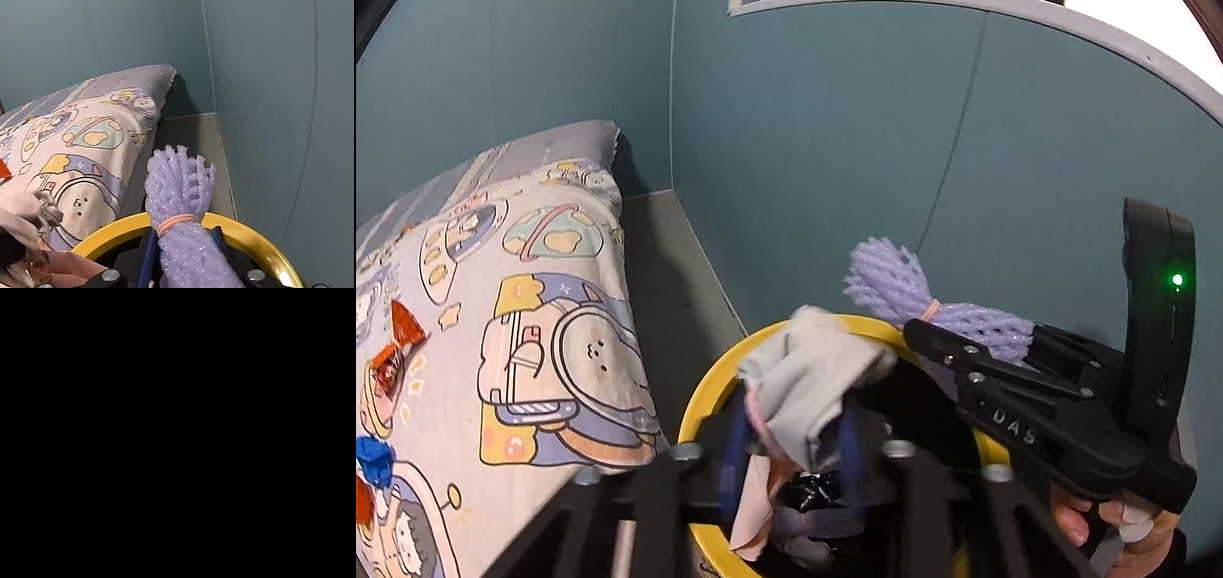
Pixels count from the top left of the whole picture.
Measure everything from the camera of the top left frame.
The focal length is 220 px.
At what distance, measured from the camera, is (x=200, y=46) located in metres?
1.510

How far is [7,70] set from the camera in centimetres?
159.4

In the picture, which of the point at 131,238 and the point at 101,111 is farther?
the point at 101,111

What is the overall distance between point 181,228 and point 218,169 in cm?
108.8

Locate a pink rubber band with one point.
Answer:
(177, 220)

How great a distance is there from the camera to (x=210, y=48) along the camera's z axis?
4.817 ft

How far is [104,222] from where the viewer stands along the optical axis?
0.384 metres

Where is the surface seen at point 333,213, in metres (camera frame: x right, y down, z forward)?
(0.136, 0.055, 0.151)

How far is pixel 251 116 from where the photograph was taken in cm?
48.8

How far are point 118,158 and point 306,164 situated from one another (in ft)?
1.374

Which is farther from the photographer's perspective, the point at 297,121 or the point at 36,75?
the point at 36,75

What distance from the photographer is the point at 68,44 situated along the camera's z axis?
4.974 ft

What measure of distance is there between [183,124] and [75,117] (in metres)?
1.077

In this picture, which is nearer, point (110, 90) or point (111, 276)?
point (111, 276)

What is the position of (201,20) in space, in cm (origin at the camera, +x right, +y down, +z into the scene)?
(16.6, -88.8, 141.0)

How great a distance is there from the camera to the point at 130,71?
4.911 feet

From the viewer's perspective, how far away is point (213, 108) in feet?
5.767

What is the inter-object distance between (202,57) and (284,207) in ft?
4.786
